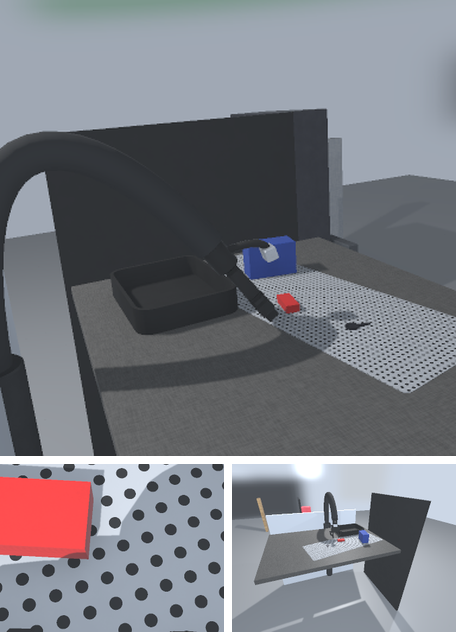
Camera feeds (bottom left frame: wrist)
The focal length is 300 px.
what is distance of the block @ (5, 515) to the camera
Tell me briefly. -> 107 mm.
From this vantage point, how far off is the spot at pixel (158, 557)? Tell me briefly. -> It's 117 mm away.
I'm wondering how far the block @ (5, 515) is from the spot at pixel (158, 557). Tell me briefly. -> That's roughly 59 mm.
